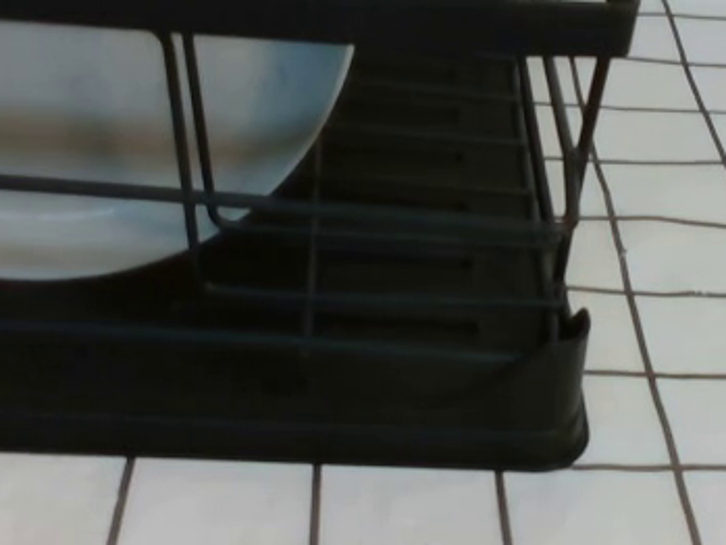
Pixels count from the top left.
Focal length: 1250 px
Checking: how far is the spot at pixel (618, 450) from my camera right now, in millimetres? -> 372 mm.
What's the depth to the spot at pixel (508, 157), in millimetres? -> 452 mm.
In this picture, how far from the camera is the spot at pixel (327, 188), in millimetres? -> 429 mm.
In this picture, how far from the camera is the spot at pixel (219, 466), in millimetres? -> 354 mm.
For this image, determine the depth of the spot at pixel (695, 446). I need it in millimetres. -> 376 mm.
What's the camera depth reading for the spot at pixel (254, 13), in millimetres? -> 274 mm.
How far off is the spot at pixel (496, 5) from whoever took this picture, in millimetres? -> 274 mm.
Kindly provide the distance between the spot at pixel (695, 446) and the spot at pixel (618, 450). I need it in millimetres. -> 25 mm.
